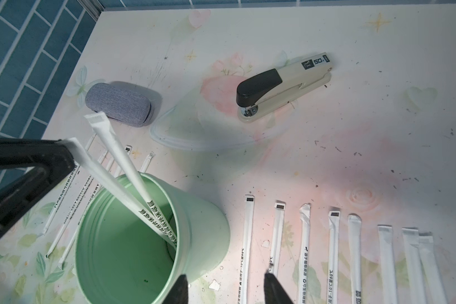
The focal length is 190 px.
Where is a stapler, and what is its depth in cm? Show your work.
Position in the image: (269, 90)
Edge pixels: (238, 105), (330, 60)
Size in the image = sqrt((330 - 238)**2 + (105 - 60)**2) = 102 px
True size ~ 14.8 cm
Distance from the camera = focal length * true size / size in the image = 190 * 14.8 / 102 = 27.6 cm
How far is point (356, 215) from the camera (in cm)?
25.2
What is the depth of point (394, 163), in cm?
25.5
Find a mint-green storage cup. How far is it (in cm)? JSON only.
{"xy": [113, 244], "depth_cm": 20.0}
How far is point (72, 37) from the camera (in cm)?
52.8
